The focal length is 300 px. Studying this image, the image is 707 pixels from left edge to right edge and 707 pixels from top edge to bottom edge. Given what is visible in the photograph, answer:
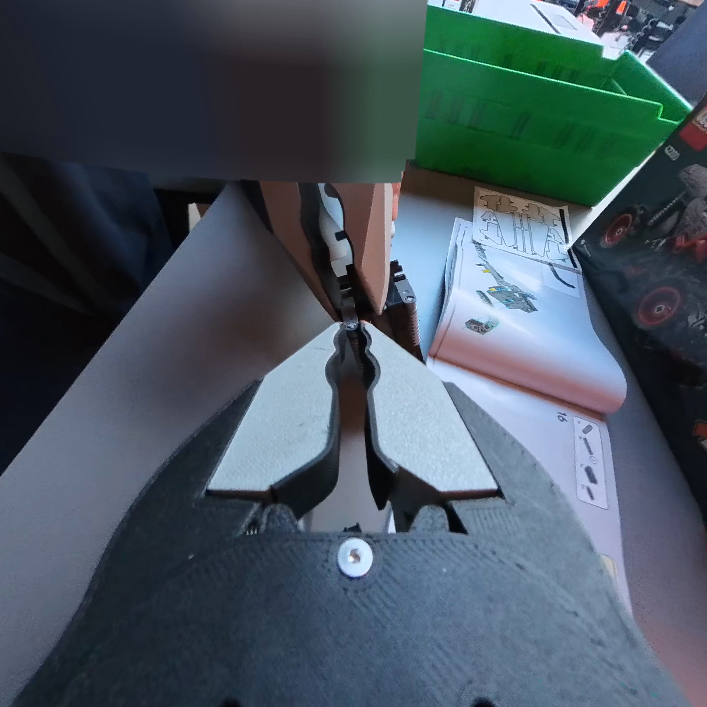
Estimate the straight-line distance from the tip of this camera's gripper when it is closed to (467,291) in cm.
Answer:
11.4

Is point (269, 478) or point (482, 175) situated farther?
point (482, 175)

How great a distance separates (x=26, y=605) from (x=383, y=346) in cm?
18.4

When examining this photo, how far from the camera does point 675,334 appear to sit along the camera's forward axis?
0.680 ft

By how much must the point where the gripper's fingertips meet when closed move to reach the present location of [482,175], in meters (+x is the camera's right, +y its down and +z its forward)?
(0.157, -0.202, 0.207)

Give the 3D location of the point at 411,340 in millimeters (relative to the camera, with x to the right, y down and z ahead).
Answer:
(33, -7, 168)

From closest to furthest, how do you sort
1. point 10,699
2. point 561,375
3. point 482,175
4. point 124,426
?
point 10,699, point 124,426, point 561,375, point 482,175

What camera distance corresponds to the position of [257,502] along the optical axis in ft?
0.206

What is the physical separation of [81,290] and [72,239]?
0.116 feet

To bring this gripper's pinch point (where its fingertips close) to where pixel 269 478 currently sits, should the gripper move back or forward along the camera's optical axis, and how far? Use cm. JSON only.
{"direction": "back", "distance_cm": 8.7}

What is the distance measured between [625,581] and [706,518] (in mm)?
74

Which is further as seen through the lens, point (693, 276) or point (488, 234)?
point (488, 234)

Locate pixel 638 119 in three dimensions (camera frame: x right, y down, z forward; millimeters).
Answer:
(272, -224, 283)

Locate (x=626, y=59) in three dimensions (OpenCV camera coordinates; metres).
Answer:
(0.351, -0.378, 0.382)

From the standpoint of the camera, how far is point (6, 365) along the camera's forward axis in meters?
0.190

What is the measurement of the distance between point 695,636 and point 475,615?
8.26 inches

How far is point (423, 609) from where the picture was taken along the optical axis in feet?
0.145

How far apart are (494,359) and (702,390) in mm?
126

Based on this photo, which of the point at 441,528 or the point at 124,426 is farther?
the point at 124,426

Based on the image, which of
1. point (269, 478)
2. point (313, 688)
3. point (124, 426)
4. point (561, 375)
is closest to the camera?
point (313, 688)

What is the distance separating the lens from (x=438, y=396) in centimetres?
9.0

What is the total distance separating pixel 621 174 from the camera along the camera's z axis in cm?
32.7

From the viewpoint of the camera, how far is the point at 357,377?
0.660 feet

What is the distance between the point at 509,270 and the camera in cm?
27.8

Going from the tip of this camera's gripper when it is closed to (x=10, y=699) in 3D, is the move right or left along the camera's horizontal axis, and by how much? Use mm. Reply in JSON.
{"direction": "left", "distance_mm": 127}

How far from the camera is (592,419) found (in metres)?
0.204

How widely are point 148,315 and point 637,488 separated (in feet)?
1.110
